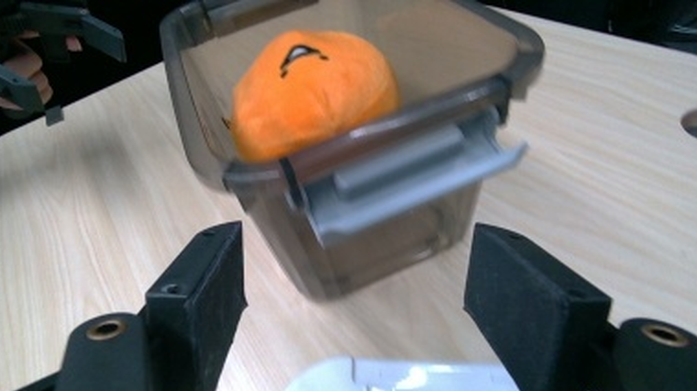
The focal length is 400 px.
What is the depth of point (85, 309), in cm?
29.1
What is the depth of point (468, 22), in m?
0.21
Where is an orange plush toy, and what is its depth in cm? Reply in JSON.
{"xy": [316, 87], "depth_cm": 23.3}
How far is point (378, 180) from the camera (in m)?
0.16
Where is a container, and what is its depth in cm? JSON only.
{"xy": [358, 206], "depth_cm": 16.3}
